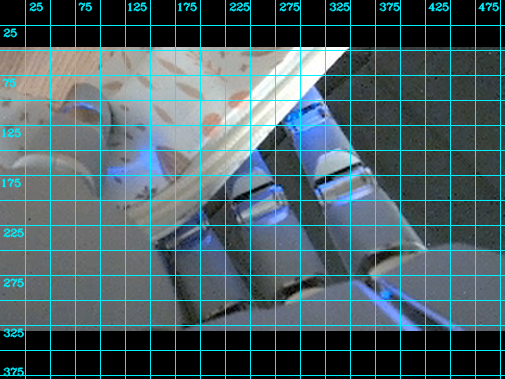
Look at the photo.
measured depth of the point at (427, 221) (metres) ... 0.769
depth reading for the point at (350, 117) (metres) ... 0.756
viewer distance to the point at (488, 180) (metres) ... 0.734
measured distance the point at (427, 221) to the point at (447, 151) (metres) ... 0.107
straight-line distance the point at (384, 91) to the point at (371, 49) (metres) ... 0.063
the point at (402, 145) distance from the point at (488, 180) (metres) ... 0.121
